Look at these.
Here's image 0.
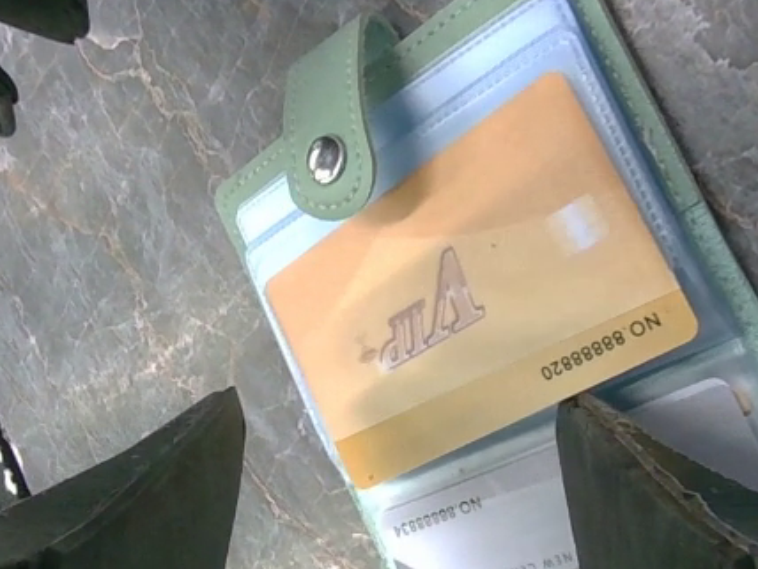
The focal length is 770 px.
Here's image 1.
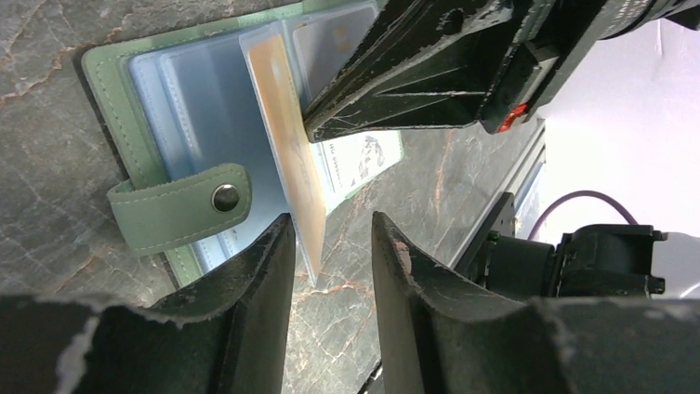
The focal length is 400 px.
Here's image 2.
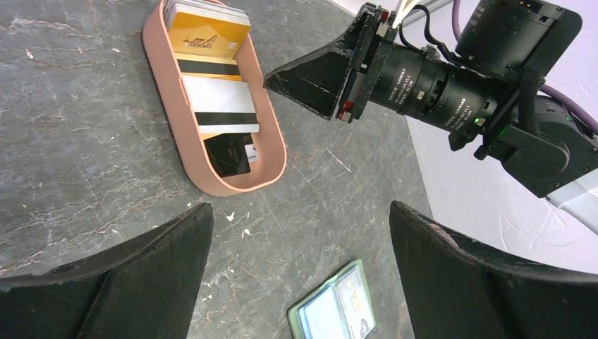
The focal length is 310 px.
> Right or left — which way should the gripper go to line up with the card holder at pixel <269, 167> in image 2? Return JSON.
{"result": "left"}
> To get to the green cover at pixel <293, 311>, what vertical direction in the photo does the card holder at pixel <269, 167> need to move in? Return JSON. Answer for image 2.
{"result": "down"}
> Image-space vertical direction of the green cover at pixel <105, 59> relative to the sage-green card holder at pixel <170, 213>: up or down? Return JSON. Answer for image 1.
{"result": "up"}
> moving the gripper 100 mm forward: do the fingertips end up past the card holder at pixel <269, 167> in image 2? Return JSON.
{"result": false}
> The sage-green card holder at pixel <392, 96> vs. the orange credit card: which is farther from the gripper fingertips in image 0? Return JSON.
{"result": "sage-green card holder"}
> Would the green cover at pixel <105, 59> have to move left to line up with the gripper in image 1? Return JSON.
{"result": false}
